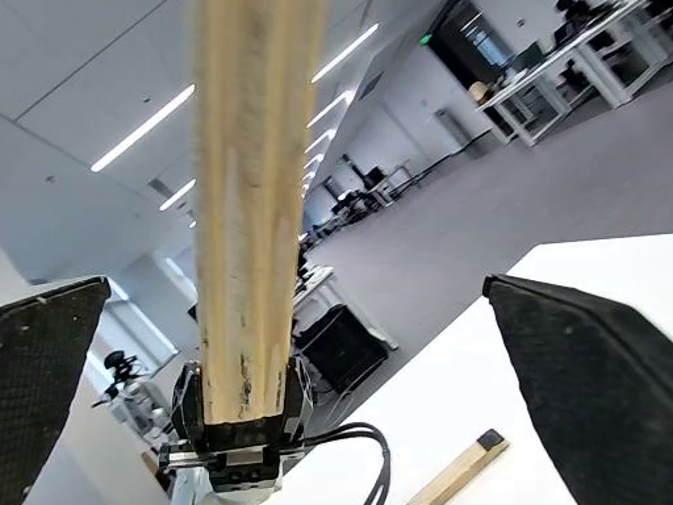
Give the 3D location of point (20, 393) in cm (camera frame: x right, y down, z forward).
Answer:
(-5.2, 2.3, 6.1)

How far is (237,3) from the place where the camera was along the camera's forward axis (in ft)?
0.275

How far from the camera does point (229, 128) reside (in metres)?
0.095

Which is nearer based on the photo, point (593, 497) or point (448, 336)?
point (593, 497)

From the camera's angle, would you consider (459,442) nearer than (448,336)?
Yes

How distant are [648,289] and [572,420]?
51.3 cm

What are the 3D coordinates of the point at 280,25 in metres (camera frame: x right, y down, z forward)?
(-0.013, -0.051, 0.090)

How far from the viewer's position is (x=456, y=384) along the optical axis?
583mm

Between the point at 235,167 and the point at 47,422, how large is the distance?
0.066m

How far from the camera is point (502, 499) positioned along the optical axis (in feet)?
1.220

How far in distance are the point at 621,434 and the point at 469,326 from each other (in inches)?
26.65

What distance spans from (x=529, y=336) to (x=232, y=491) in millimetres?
230

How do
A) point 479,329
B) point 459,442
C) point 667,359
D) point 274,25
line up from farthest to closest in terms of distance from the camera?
point 479,329 → point 459,442 → point 274,25 → point 667,359

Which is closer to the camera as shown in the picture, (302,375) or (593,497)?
(593,497)

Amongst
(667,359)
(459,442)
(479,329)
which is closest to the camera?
(667,359)

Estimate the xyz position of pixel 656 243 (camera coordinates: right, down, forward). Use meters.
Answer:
(0.400, -0.010, 0.540)

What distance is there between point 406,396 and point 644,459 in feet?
2.087

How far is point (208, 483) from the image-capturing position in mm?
278

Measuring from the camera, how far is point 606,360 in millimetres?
64

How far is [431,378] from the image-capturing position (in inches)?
25.50

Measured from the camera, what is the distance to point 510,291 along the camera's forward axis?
8.9 centimetres

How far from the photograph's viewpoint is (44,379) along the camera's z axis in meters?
0.067

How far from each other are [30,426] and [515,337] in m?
0.093
